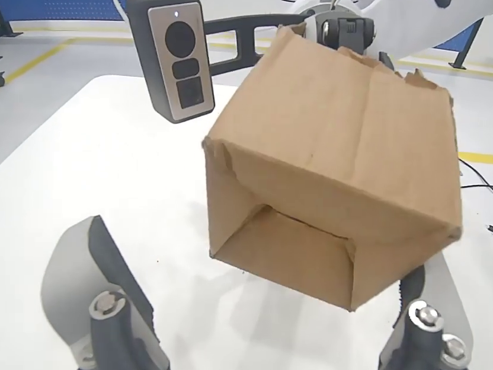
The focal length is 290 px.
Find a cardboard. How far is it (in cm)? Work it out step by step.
Location: (333, 158)
Opposite edges: (211, 128), (461, 219)
Size in the image = sqrt((461 - 211)^2 + (219 - 128)^2) = 266 px
True size ≈ 7.6 cm
Distance from the camera = focal length * true size / size in the image = 290 * 7.6 / 266 = 8.3 cm
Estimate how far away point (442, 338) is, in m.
0.076
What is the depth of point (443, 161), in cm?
9.0
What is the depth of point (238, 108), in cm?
8.7
